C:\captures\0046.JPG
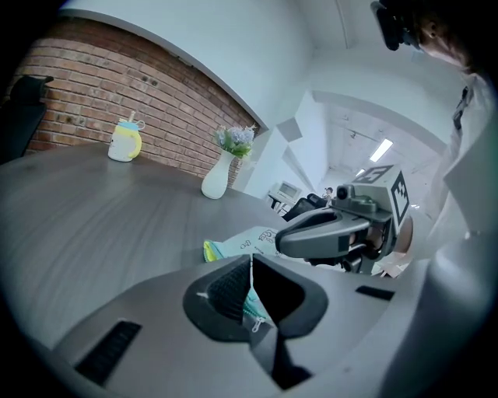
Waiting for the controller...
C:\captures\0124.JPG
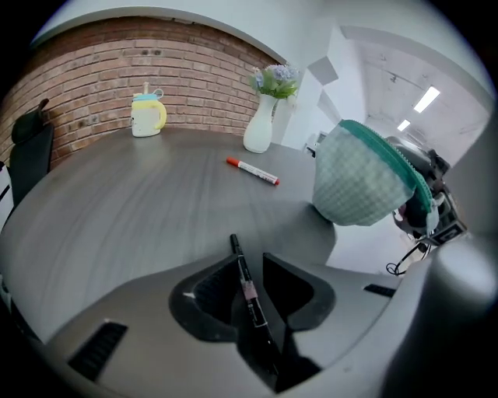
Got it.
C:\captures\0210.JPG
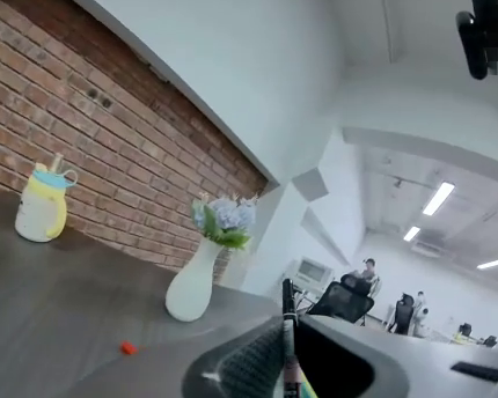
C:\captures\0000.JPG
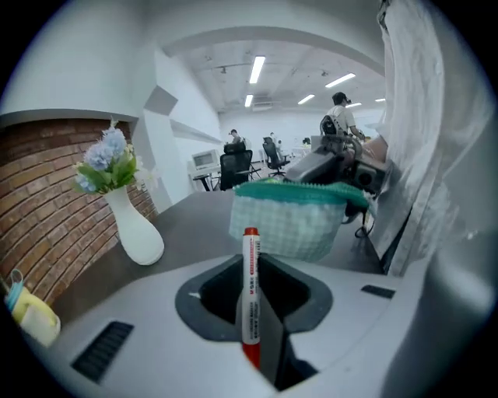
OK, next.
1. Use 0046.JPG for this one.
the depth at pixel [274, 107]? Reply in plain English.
The distance from the camera to pixel [274, 107] is 108.8 cm.
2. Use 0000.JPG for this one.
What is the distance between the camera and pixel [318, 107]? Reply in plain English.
In camera coordinates, pixel [318, 107] has a depth of 438.0 cm.
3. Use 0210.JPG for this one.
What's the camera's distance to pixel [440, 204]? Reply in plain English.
Along the camera's viewing axis, pixel [440, 204] is 229.6 cm out.
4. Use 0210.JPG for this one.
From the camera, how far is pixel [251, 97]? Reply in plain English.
Along the camera's viewing axis, pixel [251, 97] is 97.2 cm out.
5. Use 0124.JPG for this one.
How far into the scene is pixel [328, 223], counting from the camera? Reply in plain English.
Along the camera's viewing axis, pixel [328, 223] is 20.4 cm out.
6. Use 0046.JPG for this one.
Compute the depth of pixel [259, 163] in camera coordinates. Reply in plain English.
The z-distance from the camera to pixel [259, 163] is 129.0 cm.
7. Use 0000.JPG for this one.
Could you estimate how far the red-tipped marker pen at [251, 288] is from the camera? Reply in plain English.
The distance between the lens and the red-tipped marker pen at [251, 288] is 9.7 cm.
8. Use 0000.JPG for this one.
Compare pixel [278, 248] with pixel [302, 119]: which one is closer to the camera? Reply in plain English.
Out of pixel [278, 248] and pixel [302, 119], closest to the camera is pixel [278, 248].
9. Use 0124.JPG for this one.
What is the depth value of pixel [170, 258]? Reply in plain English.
From where the picture was taken, pixel [170, 258] is about 9.9 cm away.
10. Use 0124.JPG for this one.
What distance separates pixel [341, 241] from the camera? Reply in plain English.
The depth of pixel [341, 241] is 17.4 cm.
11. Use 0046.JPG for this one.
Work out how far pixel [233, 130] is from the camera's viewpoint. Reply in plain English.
Pixel [233, 130] has a depth from the camera of 37.0 cm.
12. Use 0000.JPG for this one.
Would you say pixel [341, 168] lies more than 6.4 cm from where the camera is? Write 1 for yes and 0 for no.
1
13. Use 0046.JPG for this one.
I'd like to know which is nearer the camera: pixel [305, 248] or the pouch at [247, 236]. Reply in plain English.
Pixel [305, 248] and the pouch at [247, 236] differ in depth, and the closer of them is pixel [305, 248].
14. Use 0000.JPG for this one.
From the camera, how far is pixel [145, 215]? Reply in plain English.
Measured from the camera, pixel [145, 215] is 81.3 cm away.
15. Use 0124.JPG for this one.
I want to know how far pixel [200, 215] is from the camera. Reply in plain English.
The distance from the camera to pixel [200, 215] comes out to 15.0 cm.
